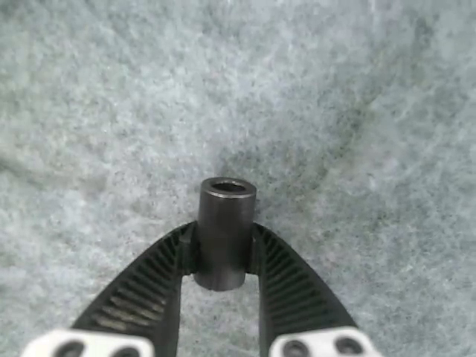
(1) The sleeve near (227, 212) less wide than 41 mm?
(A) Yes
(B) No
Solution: (A)
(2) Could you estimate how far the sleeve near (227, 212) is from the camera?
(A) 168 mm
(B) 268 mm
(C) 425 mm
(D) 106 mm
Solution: (D)
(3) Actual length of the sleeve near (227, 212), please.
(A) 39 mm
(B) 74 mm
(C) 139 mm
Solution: (A)
